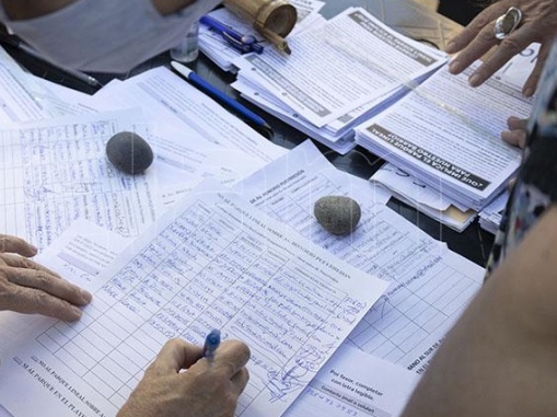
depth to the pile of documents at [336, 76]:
1.037 meters
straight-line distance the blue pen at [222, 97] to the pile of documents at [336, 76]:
0.120 meters
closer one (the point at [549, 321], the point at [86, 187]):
the point at [549, 321]
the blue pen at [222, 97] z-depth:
1.011 meters
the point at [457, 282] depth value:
0.859 meters
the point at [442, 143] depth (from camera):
0.965 meters
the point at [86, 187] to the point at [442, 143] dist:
0.331 meters
